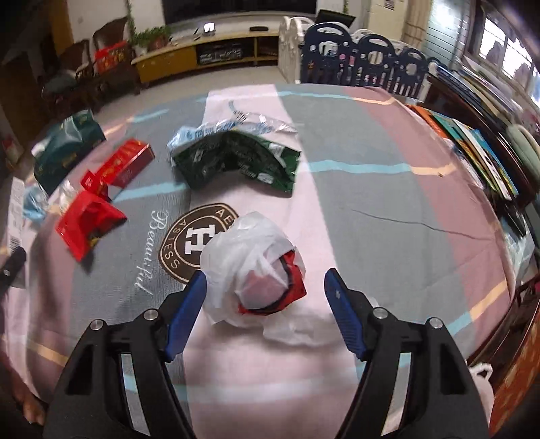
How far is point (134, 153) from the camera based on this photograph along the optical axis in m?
0.220

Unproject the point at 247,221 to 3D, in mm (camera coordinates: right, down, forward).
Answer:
(-13, 2, 137)

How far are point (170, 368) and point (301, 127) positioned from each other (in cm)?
31.2

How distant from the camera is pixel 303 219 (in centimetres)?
18.9

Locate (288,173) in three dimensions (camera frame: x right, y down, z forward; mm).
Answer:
(22, -46, 208)

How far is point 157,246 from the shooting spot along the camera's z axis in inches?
6.87

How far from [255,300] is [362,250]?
112 mm

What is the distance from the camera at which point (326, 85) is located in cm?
37.0

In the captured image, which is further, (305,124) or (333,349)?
(305,124)

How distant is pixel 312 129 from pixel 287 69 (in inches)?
61.94

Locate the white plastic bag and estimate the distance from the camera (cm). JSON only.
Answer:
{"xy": [246, 260], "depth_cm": 11.4}

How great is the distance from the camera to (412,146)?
26.2 cm

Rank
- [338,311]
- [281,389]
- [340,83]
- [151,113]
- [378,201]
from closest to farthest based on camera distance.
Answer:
[338,311] → [281,389] → [378,201] → [151,113] → [340,83]

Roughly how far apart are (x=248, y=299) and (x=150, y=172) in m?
0.208

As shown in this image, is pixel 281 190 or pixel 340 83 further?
pixel 340 83

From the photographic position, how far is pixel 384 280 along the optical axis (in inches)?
6.12

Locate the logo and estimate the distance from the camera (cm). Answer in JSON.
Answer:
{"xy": [194, 241], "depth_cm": 17.6}

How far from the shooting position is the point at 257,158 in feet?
0.633

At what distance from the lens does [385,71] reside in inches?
42.17
